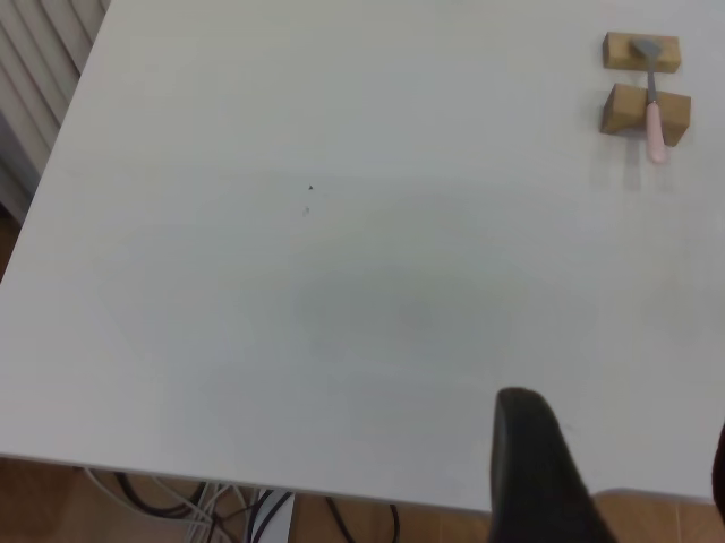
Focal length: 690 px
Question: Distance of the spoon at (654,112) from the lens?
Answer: Its depth is about 21.2 inches.

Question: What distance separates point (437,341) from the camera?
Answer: 19.5 inches or so.

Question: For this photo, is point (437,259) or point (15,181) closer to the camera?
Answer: Point (437,259) is in front.

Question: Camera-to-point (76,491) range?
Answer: It's roughly 52.6 inches from the lens.

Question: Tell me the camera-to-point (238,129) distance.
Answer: 22.8 inches.

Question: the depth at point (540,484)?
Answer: I'd say 3.6 inches.

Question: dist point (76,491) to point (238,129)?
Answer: Approximately 40.4 inches.

